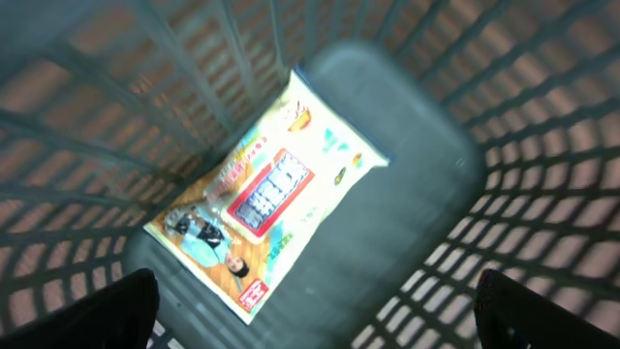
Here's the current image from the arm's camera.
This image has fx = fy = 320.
Prompt: Depth ordering question: the spot at 441,88 in front of the spot at 43,68 relative to the camera?
Response: nope

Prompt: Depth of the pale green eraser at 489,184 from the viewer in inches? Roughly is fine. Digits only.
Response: pale green eraser not found

Prompt: In this photo, does the basket at 504,203 lie less than 5.5 in from the point the shot was taken from?
Response: nope

Prompt: Could you estimate how far the spot at 511,135 is from the camera in inches? Roughly is fine. Digits only.
Response: 12

Prompt: The packet at 266,209 — depth in inches? Roughly is fine. Digits only.
Response: 12

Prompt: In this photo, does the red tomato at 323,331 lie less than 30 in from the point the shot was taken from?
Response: not in frame

